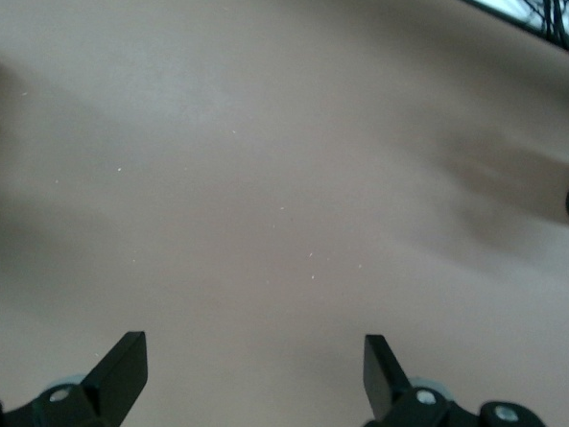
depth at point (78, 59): 0.569 m.
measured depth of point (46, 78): 0.572 m.
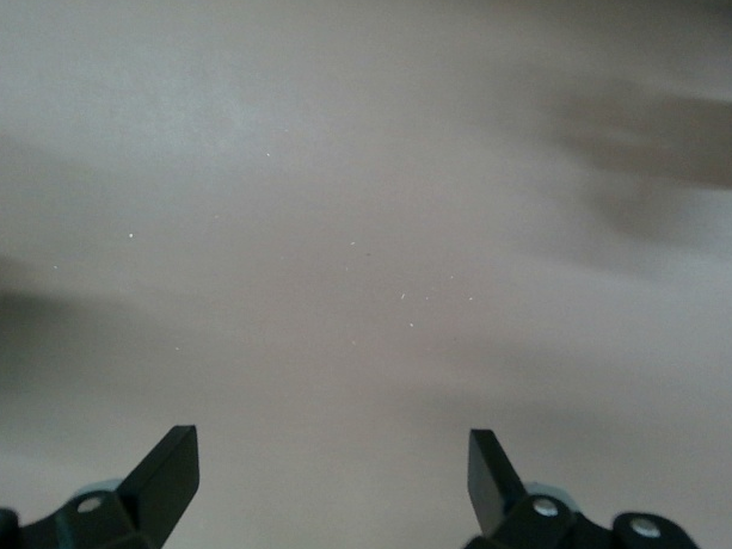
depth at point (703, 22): 0.504 m.
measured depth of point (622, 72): 0.513 m.
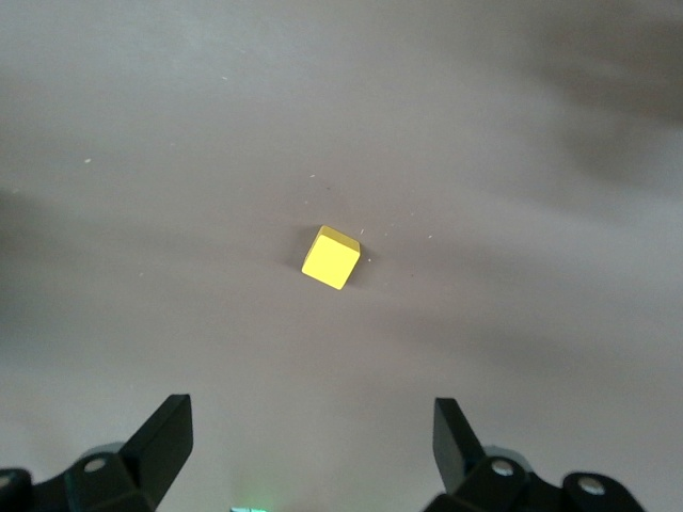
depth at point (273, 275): 0.517 m.
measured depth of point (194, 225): 0.501 m.
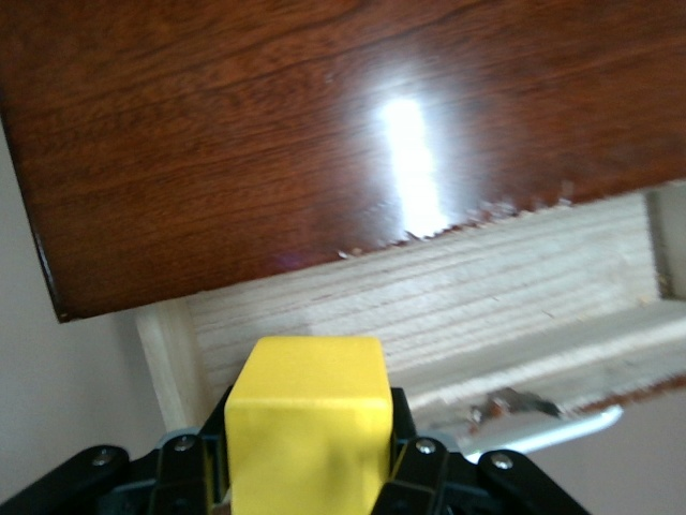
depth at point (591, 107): 0.173 m.
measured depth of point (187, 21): 0.155 m.
